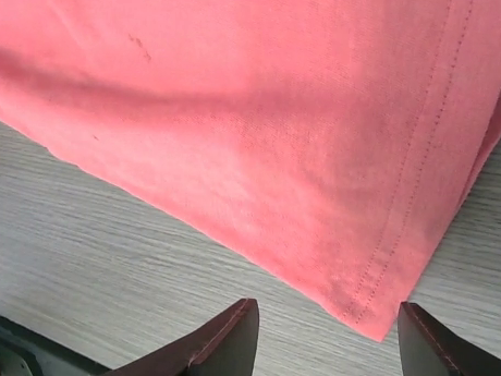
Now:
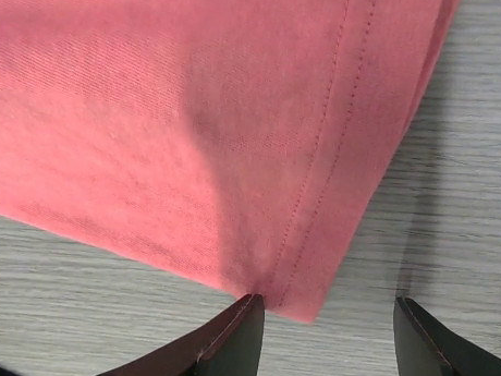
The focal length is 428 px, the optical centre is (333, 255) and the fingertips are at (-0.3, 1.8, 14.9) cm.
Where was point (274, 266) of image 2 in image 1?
[356, 290]
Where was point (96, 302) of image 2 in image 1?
[231, 292]
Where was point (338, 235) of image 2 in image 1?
[408, 272]
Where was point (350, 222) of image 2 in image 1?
[419, 263]
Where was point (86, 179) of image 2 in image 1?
[236, 203]
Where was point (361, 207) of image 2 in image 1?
[428, 252]
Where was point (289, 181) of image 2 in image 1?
[373, 224]
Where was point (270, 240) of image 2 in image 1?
[356, 268]
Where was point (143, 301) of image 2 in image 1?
[261, 297]
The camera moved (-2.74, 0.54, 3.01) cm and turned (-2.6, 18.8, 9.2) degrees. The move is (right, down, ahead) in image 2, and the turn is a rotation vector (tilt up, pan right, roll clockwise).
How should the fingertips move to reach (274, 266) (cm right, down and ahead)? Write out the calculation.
In image 1: (356, 290)
Lens distortion: small
With the camera's turn undone = (356, 290) rotated by (2.6, -18.8, -9.2) degrees = (217, 279)
Disparity in x = 217 − 274 = -57 px
Pixels from centre = 217 − 333 = -116 px
Depth = (focal length × move right − pixels from centre × move ahead) / disparity = (428 × (-2.74) − (-116) × 3.01) / (-57) = (-1172.72 − (-349.16)) / (-57) = -823.56 / (-57) = 14.4 cm
Right of the camera = (x − centre x) × depth / focal length = (274 − 333) × 14.4 / 428 = -2.0 cm
Down from the camera = (y − centre y) × depth / focal length = (266 − 255) × 14.4 / 428 = 0.4 cm
From the fingertips = (right, down, depth) − fingertips = (-2.0, 0.4, 14.4) − (-0.3, 1.8, 14.9) = (-1.7, -1.4, -0.5) cm
Between the fingers? maybe
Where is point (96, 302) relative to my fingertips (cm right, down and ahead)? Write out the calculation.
In image 1: (231, 292)
Lens distortion: small, but the parallax is too slight for a reliable depth
Estimated depth ≈ 16.8 cm
Right of the camera = (x − centre x) × depth / focal length = (96 − 333) × 16.8 / 428 = -9.3 cm
Down from the camera = (y − centre y) × depth / focal length = (302 − 255) × 16.8 / 428 = 1.8 cm
From the fingertips = (right, down, depth) − fingertips = (-9.3, 1.8, 16.8) − (-0.3, 1.8, 14.9) = (-9.0, 0.0, 1.9) cm
Between the fingers? no
